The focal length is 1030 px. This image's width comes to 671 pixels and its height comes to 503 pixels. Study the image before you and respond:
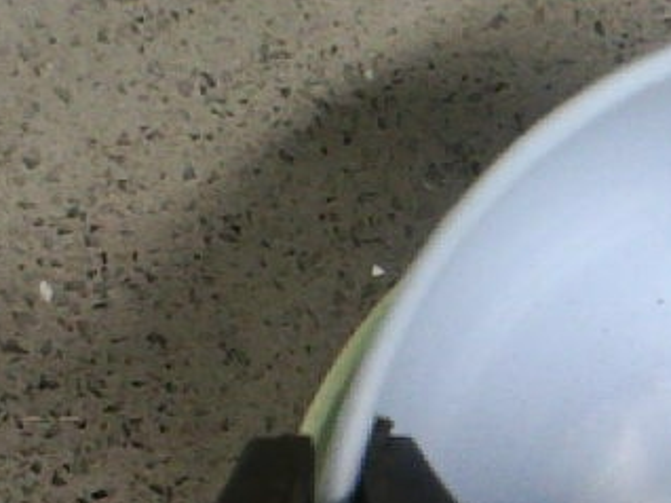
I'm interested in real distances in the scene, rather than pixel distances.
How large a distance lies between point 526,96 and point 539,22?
16 mm

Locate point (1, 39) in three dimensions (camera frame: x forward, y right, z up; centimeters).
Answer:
(20.0, -6.4, 4.1)

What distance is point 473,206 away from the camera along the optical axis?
0.405 feet

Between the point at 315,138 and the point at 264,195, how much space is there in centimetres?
1.6

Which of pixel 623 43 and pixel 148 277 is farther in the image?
pixel 623 43

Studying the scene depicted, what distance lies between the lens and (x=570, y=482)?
16.4cm

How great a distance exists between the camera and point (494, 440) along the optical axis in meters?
0.156

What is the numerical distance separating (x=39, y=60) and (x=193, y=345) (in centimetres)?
6.3

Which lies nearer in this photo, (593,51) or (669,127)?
(669,127)

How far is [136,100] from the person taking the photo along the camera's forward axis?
0.666ft

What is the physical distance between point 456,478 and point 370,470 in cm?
4.8

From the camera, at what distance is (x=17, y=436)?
19.1cm

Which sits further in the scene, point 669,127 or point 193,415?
point 193,415

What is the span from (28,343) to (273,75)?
71 millimetres

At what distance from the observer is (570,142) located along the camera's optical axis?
0.130 metres

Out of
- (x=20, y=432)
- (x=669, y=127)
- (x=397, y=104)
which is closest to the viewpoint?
(x=669, y=127)

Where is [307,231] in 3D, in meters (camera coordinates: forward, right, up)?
(0.206, -0.006, 0.004)

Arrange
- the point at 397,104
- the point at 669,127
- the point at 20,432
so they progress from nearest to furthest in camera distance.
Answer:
the point at 669,127
the point at 20,432
the point at 397,104

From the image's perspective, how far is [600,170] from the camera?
142 millimetres

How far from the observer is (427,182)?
21.1cm

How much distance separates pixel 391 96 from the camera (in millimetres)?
213

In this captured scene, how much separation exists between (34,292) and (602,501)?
108 mm

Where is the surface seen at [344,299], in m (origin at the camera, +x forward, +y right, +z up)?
(0.205, 0.002, -0.009)
